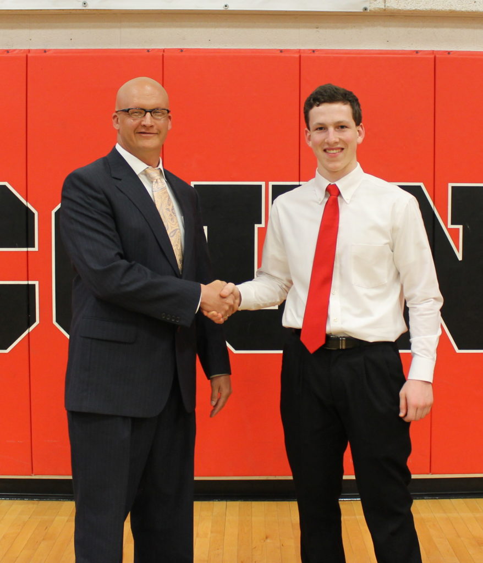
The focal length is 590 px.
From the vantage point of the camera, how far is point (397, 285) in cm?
189

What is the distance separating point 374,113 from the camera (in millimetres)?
2855

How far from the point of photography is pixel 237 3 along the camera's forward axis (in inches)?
113

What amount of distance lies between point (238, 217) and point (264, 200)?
15 cm

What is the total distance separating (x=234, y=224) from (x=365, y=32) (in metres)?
1.17

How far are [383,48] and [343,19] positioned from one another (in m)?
0.25

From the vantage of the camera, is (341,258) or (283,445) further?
(283,445)

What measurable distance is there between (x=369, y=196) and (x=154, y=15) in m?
1.70

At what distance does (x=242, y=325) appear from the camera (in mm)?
2926

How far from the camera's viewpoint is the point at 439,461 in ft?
9.73

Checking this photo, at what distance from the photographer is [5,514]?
9.23ft

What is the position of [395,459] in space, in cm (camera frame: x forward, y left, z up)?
(181, -48, -55)

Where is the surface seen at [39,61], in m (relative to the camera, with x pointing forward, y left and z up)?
(2.82, 0.97, 1.05)

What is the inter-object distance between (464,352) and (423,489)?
733 mm

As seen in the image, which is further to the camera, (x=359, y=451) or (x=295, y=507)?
(x=295, y=507)

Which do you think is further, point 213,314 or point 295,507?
point 295,507

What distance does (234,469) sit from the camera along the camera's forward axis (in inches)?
117

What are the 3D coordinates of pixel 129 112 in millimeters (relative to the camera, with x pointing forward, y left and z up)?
(1873, 358, 537)

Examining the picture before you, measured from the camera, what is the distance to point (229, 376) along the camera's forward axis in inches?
83.0

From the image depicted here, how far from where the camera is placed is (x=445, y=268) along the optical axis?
292cm

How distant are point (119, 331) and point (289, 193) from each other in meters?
0.74
